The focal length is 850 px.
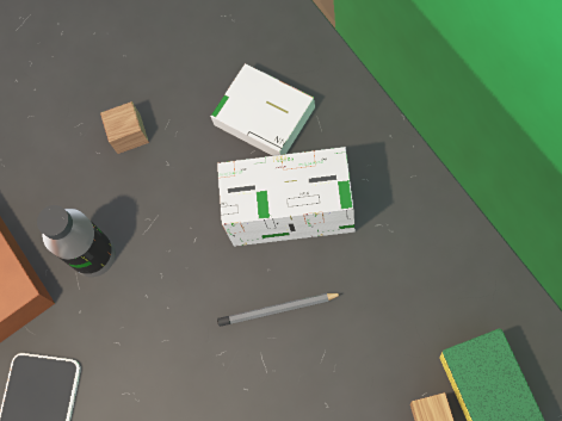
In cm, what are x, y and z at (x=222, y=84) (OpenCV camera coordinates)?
(-6.6, -14.2, 94.7)

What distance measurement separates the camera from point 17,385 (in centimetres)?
85.5

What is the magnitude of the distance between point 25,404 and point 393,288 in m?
0.39

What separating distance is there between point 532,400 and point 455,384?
0.07m

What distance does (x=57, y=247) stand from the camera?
2.625 ft

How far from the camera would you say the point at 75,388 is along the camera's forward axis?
85.1 cm

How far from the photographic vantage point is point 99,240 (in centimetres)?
84.3

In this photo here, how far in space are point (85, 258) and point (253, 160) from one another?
0.629 ft

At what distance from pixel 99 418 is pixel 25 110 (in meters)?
0.36

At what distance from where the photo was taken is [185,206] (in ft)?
2.97

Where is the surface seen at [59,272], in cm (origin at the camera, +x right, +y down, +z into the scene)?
(-23.6, 6.6, 89.7)

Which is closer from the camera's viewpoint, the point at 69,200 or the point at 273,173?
the point at 273,173

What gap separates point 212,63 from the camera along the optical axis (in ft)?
3.14

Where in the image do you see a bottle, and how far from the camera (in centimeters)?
(76, 240), 80.2 centimeters

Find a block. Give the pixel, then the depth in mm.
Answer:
(124, 128), 901 mm

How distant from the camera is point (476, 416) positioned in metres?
0.78

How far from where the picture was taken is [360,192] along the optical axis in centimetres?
89.1
